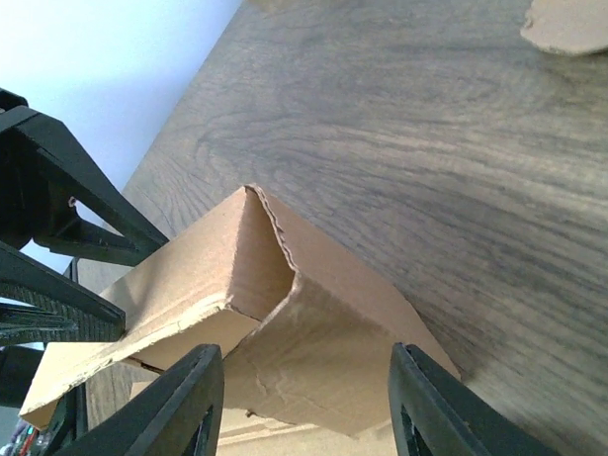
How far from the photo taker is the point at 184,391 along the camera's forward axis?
68 millimetres

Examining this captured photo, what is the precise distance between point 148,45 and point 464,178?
0.652m

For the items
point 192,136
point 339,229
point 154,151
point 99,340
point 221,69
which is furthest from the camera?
point 154,151

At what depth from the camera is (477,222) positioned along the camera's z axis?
0.555 feet

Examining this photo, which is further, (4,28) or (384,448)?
(4,28)

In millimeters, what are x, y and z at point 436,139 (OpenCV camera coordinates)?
(71, -47, 207)

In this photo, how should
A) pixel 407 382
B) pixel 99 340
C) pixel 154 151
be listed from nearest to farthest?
pixel 407 382
pixel 99 340
pixel 154 151

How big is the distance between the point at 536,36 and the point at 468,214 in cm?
8.2

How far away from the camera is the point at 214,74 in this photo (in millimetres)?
571

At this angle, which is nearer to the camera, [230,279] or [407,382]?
[407,382]

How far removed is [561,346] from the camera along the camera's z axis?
128 mm

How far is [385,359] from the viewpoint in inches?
4.81

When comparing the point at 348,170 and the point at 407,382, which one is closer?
the point at 407,382

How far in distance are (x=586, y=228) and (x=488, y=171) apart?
0.049 metres

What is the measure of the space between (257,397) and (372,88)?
0.219 metres

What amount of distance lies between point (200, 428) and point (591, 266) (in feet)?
0.440

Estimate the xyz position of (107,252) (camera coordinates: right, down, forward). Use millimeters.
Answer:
(-93, 12, 180)

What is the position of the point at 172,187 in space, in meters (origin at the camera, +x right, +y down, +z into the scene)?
(-0.163, -0.050, 0.476)

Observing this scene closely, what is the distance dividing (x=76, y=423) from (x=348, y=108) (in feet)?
1.278

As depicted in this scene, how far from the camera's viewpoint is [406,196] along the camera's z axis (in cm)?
20.4

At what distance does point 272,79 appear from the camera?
40.4cm

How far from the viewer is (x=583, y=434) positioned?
0.115 m

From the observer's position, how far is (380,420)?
15.0cm
